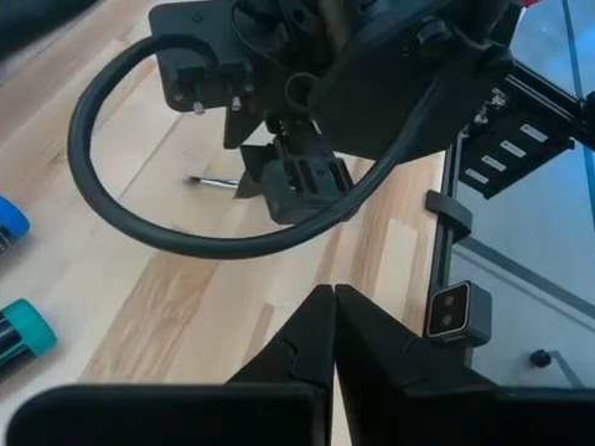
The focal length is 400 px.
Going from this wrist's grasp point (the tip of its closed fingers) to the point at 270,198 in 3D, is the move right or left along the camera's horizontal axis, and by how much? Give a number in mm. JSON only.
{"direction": "left", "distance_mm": 26}

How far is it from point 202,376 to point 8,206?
16.0 centimetres

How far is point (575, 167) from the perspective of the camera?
2.34 meters

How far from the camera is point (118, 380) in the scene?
249mm

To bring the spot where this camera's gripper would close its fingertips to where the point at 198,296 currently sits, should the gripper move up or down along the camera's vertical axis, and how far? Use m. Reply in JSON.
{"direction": "down", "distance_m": 0.033}

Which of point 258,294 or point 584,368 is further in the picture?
point 584,368

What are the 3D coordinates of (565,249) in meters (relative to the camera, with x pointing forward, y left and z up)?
(1.912, -1.303, -0.129)

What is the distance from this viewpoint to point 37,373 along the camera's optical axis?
0.23 metres

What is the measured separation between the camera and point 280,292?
317 mm

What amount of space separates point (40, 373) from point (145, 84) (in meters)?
0.25

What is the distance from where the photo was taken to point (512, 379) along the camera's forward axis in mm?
1422

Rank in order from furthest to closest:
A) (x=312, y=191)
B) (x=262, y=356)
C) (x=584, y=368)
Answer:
(x=584, y=368) > (x=312, y=191) > (x=262, y=356)

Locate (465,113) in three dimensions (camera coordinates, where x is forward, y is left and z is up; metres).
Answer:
(0.150, -0.063, 0.041)

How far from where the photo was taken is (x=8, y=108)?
305mm

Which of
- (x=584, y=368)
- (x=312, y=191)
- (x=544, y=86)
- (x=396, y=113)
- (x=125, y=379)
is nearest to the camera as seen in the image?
(x=396, y=113)

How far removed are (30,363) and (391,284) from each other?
0.898 feet

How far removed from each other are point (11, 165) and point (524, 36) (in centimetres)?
340.1

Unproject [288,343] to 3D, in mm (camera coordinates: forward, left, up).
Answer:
(70, 2, -21)

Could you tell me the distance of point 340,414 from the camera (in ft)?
0.95

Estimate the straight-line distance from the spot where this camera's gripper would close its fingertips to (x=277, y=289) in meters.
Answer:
0.21

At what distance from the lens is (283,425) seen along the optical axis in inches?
1.39

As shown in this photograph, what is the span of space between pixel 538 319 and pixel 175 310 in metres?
1.75

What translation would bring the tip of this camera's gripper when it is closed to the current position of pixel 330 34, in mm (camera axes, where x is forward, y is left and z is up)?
(43, -1, 92)

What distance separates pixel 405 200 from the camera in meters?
0.42

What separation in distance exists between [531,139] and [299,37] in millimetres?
584

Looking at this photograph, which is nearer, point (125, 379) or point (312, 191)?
point (312, 191)

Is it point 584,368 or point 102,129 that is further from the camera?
point 584,368
